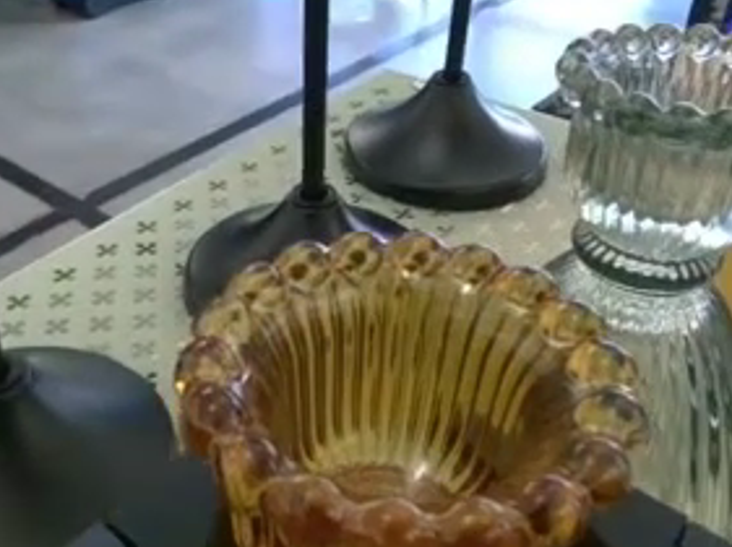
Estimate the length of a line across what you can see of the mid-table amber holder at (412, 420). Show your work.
True size ~ 3.5 cm
Edge pixels: (226, 505), (607, 500)
Apparent size = sqrt((607 - 226)**2 + (505 - 500)**2) = 381 px
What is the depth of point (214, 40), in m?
3.193
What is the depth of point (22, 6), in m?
3.476
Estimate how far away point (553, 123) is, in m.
0.317
